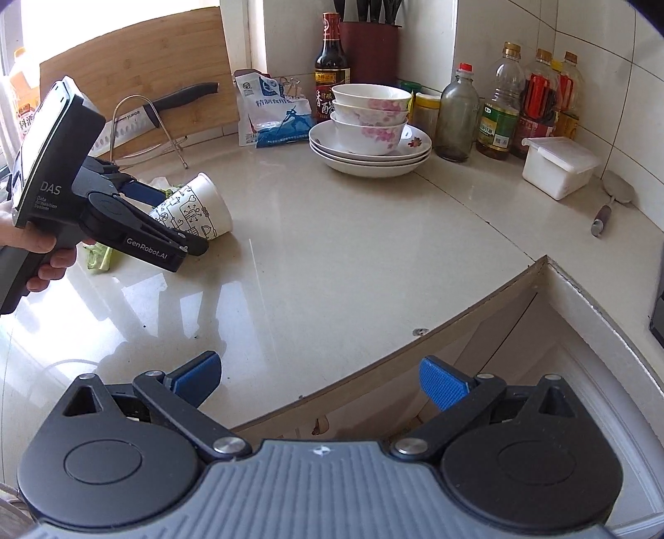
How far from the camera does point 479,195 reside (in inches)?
15.34

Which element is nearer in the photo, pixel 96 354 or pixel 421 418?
pixel 96 354

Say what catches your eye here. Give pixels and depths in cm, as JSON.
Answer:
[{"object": "pale countertop", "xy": [332, 257], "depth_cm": 29.9}]

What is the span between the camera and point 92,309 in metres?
0.254

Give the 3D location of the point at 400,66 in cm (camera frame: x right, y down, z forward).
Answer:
(16.5, -45.2, 50.9)

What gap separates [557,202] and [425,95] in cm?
29.6

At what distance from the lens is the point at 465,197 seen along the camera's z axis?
1.259 ft

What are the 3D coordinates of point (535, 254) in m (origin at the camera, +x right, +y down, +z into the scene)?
(0.255, -0.035, 0.304)

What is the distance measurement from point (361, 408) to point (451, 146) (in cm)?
46.1

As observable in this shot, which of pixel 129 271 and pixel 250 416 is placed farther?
pixel 129 271

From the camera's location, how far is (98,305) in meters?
0.258

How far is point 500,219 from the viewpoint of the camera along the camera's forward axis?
0.349 m

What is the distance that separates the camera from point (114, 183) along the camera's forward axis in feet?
0.767

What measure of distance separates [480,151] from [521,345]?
371 millimetres

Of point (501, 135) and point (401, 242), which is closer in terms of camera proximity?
point (401, 242)

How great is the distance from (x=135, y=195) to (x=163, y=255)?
0.120m

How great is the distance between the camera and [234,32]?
0.487 metres

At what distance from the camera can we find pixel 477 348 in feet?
1.820
